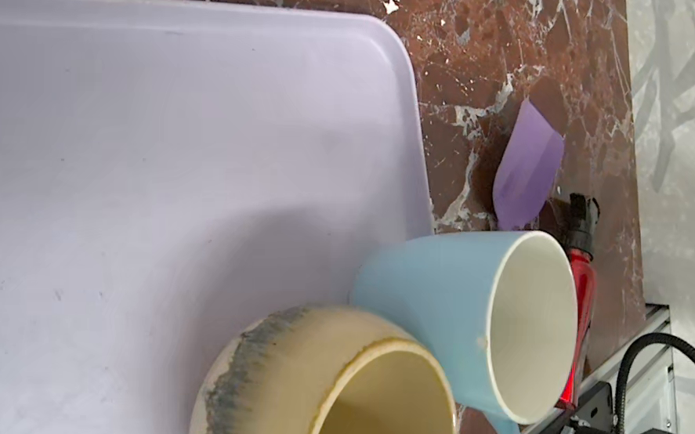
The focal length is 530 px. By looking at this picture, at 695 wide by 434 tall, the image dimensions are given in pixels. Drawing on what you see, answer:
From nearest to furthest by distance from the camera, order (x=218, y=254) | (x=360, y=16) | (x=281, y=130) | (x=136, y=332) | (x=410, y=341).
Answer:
(x=410, y=341) → (x=136, y=332) → (x=218, y=254) → (x=281, y=130) → (x=360, y=16)

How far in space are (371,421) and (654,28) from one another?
0.62m

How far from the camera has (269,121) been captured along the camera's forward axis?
0.27 m

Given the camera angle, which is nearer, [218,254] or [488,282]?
[488,282]

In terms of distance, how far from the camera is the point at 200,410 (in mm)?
210

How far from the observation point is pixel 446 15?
1.206ft

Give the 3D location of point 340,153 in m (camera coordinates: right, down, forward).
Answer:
(-0.002, -0.034, 0.299)

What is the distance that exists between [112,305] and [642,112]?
0.67 m

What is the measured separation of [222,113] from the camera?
0.25m

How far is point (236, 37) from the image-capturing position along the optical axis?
25.8 cm

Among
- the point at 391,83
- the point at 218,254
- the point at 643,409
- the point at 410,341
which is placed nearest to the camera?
the point at 410,341

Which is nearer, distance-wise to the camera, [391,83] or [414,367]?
[414,367]

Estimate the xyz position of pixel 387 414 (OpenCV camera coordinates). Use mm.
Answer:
(19, 84, 241)

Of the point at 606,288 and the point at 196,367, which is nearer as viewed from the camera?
the point at 196,367

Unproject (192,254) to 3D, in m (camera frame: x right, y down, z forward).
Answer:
(-0.067, 0.016, 0.244)

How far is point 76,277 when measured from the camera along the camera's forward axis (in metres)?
0.21

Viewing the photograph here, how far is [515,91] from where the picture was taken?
42.7 centimetres

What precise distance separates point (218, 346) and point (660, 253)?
628mm

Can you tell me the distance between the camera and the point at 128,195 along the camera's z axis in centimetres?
22.6

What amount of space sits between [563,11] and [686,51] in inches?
9.68

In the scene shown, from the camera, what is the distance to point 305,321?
0.692ft

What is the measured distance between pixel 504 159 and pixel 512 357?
0.528ft

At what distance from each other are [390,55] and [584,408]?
0.36 metres
